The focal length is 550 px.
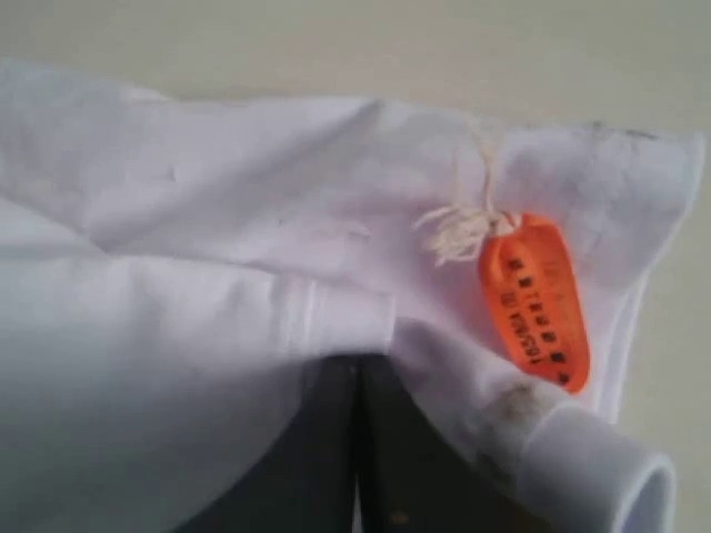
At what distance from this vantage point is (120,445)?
120 millimetres

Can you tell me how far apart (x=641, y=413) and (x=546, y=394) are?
2.00 inches

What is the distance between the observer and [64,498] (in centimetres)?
12.1

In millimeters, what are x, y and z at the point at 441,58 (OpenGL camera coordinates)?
(24, 51, -150)

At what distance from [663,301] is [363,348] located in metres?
0.08

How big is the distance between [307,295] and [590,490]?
0.202ft

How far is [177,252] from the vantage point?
12.3 cm

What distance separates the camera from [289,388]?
117mm

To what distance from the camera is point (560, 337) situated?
0.11 meters

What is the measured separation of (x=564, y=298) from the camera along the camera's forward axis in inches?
4.27

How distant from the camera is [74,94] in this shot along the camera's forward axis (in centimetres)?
13.0

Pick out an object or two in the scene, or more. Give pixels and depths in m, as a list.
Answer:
- collar (600, 468): 0.084 m
- orange tag (536, 301): 0.109 m

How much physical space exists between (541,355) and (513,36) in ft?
0.30

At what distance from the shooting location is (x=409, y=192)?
0.12 meters

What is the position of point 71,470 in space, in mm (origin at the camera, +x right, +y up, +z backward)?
(-61, -49, -120)

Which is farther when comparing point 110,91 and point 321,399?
point 110,91

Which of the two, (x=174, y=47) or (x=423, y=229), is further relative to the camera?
(x=174, y=47)

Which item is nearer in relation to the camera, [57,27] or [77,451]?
[77,451]
